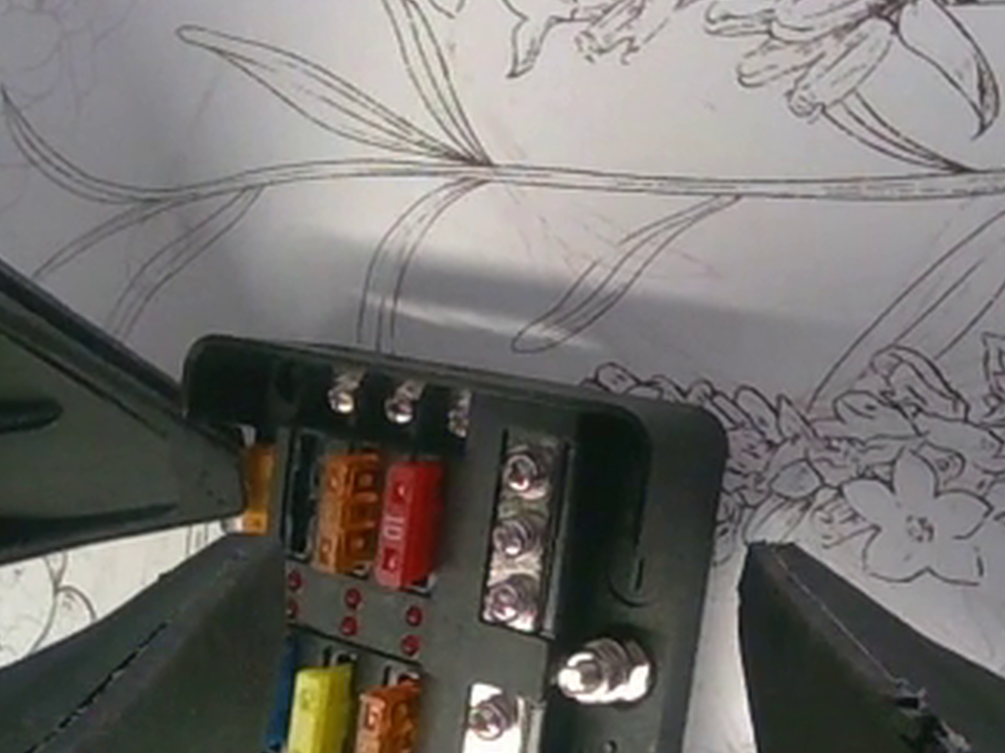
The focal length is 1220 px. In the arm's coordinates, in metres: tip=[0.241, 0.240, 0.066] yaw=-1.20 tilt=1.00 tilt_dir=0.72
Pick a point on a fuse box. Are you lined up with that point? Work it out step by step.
Fuse box: at (494, 537)
Where the gripper would land if it went straight down: (599, 548)
Offset right in the image ~ -0.017 m
Offset up in the image ~ 0.001 m
Image right, in the arm's axes = (cos(yaw), sin(yaw)) = (cos(-1.20), sin(-1.20)) = (0.362, -0.932)
Image up, in the arm's axes = (-sin(yaw), cos(yaw)) = (0.932, 0.362)
Move = offset right * image right + offset up * image up = -0.017 * (0.362, -0.932) + 0.001 * (0.932, 0.362) = (-0.005, 0.016) m
Target = tip + move = (0.241, 0.240) + (-0.005, 0.016) = (0.236, 0.256) m
Distance to move = sqrt((-0.005)**2 + 0.016**2) = 0.017 m
Lined up (within 0.02 m)? 0.017 < 0.02, so yes
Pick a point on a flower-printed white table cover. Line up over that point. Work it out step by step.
Flower-printed white table cover: at (941, 72)
Where the gripper would land if it went straight down: (599, 548)
Offset right in the image ~ 0.044 m
Offset up in the image ~ 0.070 m
Image right, in the arm's axes = (cos(yaw), sin(yaw)) = (cos(-1.20), sin(-1.20)) = (0.362, -0.932)
Image up, in the arm's axes = (-sin(yaw), cos(yaw)) = (0.932, 0.362)
Move = offset right * image right + offset up * image up = 0.044 * (0.362, -0.932) + 0.070 * (0.932, 0.362) = (0.081, -0.016) m
Target = tip + move = (0.241, 0.240) + (0.081, -0.016) = (0.322, 0.224) m
Distance to move = sqrt(0.081**2 + (-0.016)**2) = 0.083 m
Lined up already (within 0.02 m)? 0.083 >= 0.02, so no
